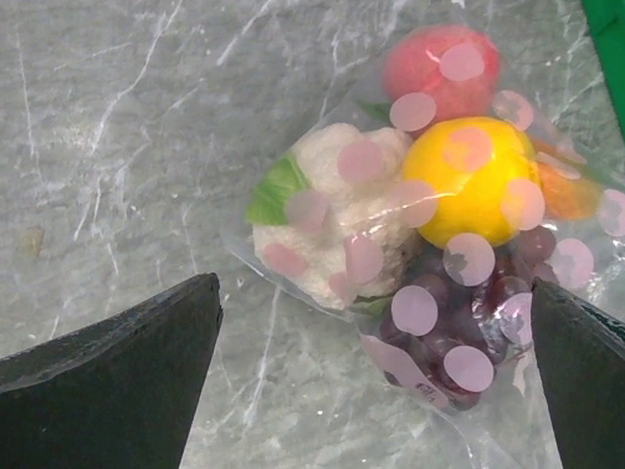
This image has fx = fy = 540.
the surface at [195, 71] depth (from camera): 15.2in.
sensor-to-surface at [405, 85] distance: 12.0in.
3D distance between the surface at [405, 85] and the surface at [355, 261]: 4.2in.
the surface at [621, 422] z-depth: 3.3in.
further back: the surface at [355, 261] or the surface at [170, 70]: The surface at [170, 70].
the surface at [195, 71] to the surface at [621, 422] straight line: 14.2in.
